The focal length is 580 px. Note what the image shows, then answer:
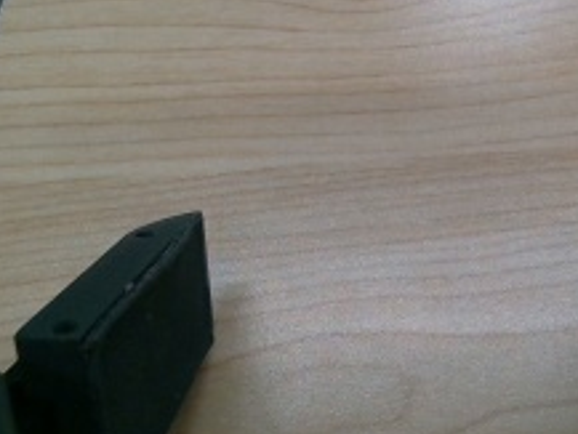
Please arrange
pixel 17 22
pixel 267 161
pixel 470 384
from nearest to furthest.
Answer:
pixel 470 384
pixel 267 161
pixel 17 22

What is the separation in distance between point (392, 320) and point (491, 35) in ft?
0.24

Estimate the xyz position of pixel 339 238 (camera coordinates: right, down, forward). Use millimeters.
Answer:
(10, 4, 112)

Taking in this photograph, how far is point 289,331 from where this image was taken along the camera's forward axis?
105mm

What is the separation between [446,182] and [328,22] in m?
0.05

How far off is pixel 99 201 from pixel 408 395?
0.236ft

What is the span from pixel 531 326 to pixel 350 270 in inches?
1.36

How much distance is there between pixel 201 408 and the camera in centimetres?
10.1

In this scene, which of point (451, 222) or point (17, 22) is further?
point (17, 22)

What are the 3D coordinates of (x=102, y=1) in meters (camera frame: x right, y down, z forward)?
(-0.045, -0.053, 0.151)

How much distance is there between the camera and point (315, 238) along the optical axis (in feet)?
0.37

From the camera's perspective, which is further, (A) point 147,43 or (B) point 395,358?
(A) point 147,43

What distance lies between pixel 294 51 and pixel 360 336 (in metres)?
0.07

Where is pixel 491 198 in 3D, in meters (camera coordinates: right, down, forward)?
(0.040, -0.004, 0.111)

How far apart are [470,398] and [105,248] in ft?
0.24

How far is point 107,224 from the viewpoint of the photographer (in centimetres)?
12.1

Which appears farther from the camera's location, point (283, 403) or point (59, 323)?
point (283, 403)

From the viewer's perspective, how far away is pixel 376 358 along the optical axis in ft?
0.33

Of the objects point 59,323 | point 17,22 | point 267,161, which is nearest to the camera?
point 59,323

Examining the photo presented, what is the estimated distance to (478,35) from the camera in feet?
0.43

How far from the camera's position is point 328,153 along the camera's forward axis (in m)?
0.12

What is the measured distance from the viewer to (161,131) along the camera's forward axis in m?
0.13

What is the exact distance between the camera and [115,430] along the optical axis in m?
0.07
